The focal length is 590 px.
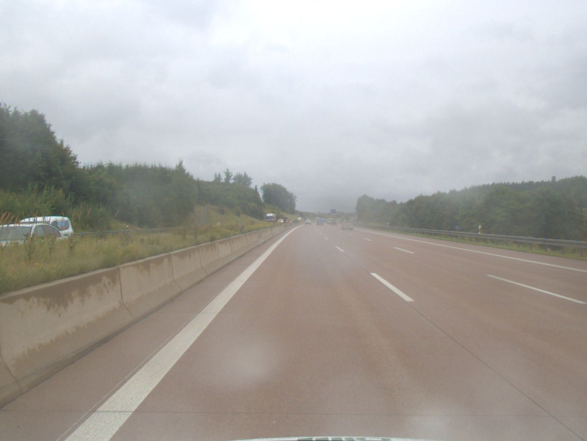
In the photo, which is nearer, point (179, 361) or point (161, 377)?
point (161, 377)

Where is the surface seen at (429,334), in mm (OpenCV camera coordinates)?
(1855, 1479, 8010)

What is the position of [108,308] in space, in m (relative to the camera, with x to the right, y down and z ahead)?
(-2.45, 1.11, 7.95)

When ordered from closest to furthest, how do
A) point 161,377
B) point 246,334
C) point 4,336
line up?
point 4,336
point 161,377
point 246,334

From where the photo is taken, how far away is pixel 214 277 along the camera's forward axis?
50.9 ft

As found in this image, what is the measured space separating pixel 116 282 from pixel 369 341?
359cm

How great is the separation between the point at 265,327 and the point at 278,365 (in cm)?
232

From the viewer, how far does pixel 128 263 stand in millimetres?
9428

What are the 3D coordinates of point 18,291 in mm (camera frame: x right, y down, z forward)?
(-2645, 645, 5789)

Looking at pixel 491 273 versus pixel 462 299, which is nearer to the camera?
pixel 462 299

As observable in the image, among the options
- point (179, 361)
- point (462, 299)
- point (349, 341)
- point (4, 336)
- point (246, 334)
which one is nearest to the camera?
point (4, 336)

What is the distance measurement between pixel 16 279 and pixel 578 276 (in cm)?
1598

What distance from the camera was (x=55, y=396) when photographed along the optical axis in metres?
5.24

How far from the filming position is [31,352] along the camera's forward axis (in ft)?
18.1

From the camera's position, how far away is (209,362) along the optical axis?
645cm

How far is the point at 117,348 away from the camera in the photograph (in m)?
7.12

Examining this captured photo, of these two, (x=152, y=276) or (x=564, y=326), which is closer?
(x=564, y=326)

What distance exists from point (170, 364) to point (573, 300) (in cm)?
888

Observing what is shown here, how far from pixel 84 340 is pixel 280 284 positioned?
7581 millimetres

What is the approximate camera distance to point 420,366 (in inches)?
250

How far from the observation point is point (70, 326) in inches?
260

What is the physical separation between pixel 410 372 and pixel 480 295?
23.4 feet

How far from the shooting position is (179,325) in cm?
854
